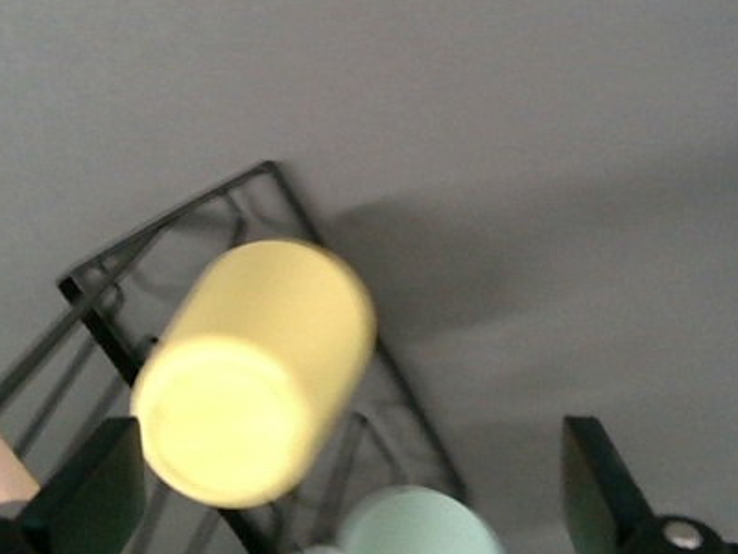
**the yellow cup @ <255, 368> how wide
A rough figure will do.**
around 7 centimetres

